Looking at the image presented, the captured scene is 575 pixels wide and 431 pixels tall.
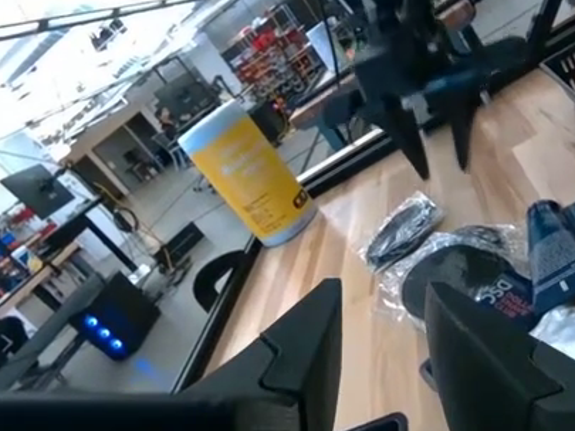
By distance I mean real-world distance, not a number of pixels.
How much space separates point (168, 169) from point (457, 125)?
18.015ft

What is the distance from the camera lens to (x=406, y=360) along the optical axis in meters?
0.337

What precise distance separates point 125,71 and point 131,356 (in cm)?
320.3

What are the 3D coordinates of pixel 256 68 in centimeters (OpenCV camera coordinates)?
(-34.2, -169.4, 545.7)

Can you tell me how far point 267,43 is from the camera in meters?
5.373

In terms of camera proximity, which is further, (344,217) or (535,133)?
(344,217)

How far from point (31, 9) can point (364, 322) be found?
524.2 cm

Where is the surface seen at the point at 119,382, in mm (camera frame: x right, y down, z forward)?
(-1173, 1185, 3383)

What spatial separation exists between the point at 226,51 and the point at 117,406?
18.850 feet

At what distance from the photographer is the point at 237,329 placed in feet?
1.912

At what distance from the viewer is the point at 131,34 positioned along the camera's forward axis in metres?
5.271

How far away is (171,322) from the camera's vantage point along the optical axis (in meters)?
3.697

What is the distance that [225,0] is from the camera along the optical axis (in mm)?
5325

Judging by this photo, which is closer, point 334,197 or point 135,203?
point 334,197

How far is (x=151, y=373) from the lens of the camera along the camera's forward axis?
3.150 metres

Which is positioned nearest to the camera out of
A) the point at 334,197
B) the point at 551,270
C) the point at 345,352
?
the point at 551,270

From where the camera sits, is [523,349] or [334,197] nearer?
[523,349]

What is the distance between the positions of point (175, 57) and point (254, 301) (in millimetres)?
5273

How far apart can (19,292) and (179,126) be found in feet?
8.571

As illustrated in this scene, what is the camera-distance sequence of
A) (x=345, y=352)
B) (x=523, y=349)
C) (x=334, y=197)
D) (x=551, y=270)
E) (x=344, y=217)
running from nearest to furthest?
(x=523, y=349)
(x=551, y=270)
(x=345, y=352)
(x=344, y=217)
(x=334, y=197)

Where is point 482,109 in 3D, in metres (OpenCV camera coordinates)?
(0.284, -0.155, 0.645)

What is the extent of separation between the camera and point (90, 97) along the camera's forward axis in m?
5.283

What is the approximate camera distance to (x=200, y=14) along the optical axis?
17.533 feet
